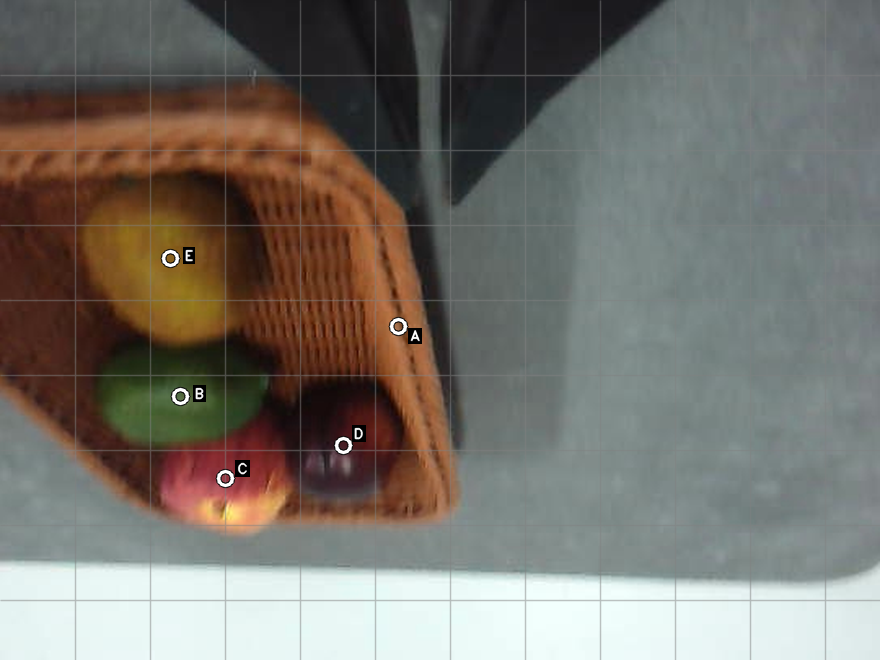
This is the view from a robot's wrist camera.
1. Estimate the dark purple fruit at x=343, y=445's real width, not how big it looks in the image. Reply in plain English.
The width across the dark purple fruit at x=343, y=445 works out to 6.2 cm.
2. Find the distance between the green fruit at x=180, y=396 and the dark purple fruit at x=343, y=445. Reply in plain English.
Measured in 3D, the distance from the green fruit at x=180, y=396 to the dark purple fruit at x=343, y=445 is 8.2 cm.
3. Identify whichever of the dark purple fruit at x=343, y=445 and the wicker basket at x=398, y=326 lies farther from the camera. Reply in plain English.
Between the dark purple fruit at x=343, y=445 and the wicker basket at x=398, y=326, the object deeper in the scene is the dark purple fruit.
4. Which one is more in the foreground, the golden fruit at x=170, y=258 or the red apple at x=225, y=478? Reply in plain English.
From the camera's viewpoint, the closer of the golden fruit at x=170, y=258 and the red apple at x=225, y=478 is the golden fruit.
